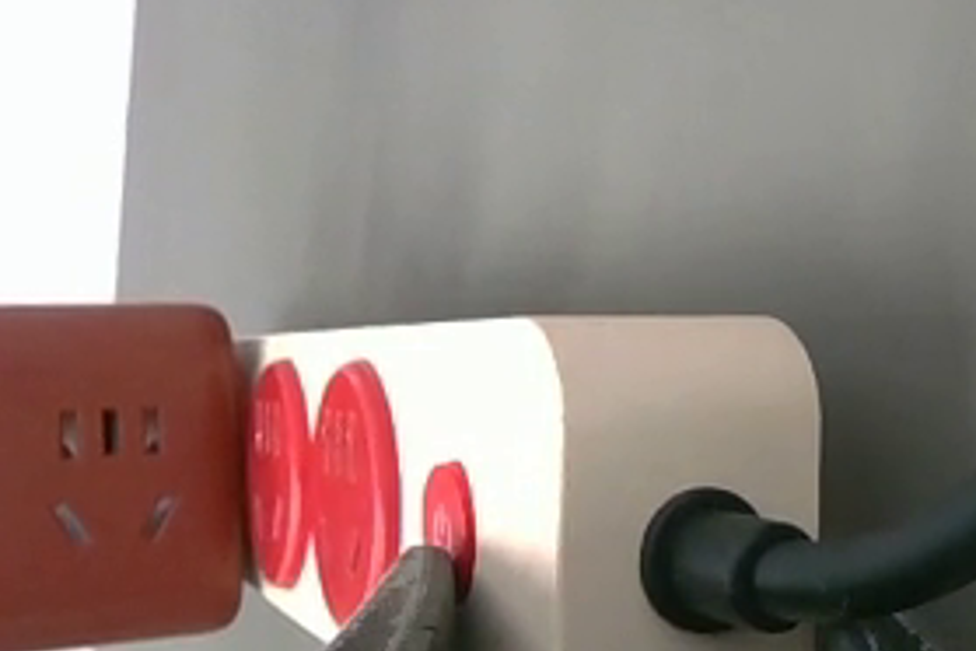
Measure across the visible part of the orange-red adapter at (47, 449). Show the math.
Physical span: about 5.4 cm
Edges: (41, 306), (57, 648)
Apparent span = sqrt((57 - 41)^2 + (648 - 306)^2) = 342 px
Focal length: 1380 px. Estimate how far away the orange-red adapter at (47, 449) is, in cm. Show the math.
Depth = focal length * physical span / apparent span = 1380 * 5.4 / 342 = 21.8 cm
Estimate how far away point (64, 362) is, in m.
0.214
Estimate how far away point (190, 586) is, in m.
0.225
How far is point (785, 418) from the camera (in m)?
0.127
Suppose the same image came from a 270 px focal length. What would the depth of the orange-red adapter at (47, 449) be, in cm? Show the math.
Depth = focal length * physical span / apparent span = 270 * 5.4 / 342 = 4.3 cm
